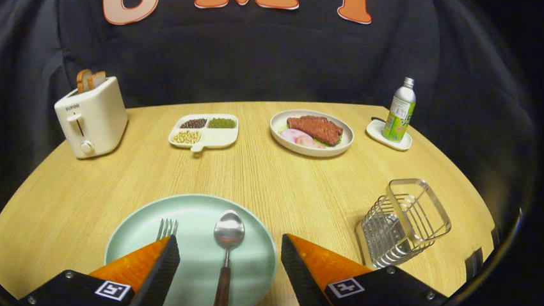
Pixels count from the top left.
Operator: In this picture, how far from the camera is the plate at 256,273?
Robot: 20.1 centimetres.
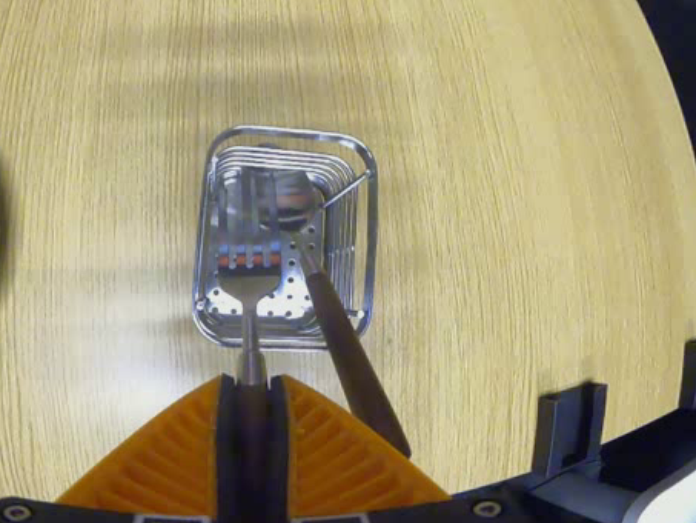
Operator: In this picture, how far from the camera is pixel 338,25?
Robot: 32.1 centimetres.
